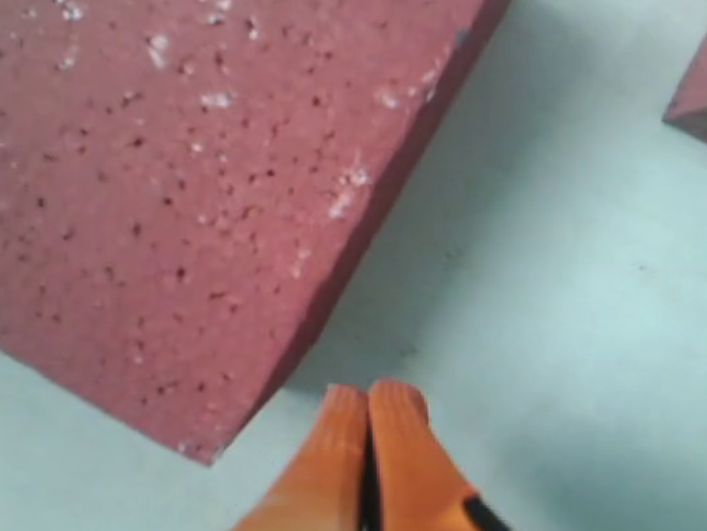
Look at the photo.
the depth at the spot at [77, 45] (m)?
Its depth is about 0.12 m.
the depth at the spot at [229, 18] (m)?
Its depth is about 0.12 m.
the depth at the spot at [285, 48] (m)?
Its depth is about 0.11 m.
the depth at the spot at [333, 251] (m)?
Its depth is about 0.12 m.
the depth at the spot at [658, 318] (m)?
Its depth is about 0.16 m.
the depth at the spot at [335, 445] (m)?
Its depth is about 0.09 m.
